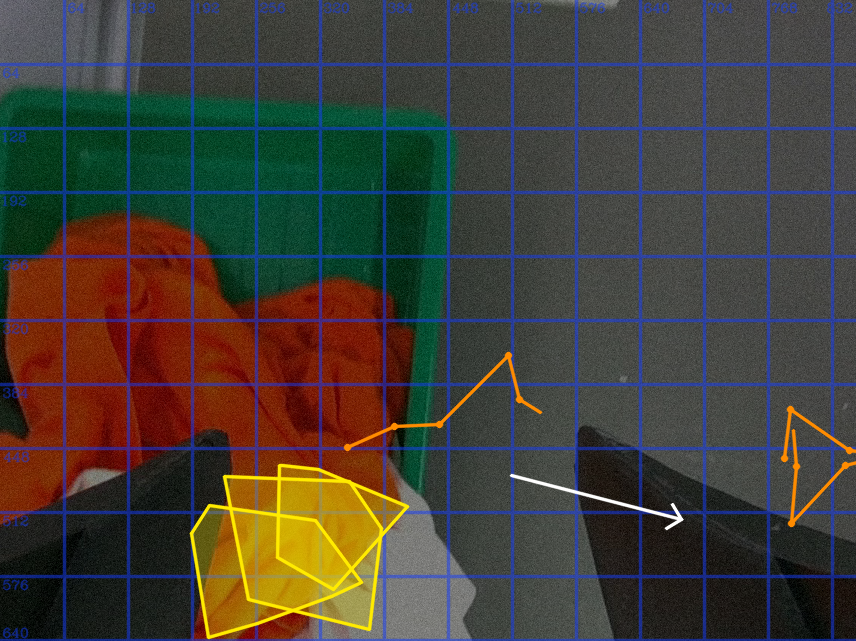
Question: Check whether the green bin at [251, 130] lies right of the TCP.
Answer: nope

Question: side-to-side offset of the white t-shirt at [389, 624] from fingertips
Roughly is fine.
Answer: 4 mm left

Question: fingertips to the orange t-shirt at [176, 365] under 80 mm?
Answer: nope

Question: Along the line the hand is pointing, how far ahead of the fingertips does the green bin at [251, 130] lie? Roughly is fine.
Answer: roughly 222 mm

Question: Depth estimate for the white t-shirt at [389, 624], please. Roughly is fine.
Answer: roughly 275 mm

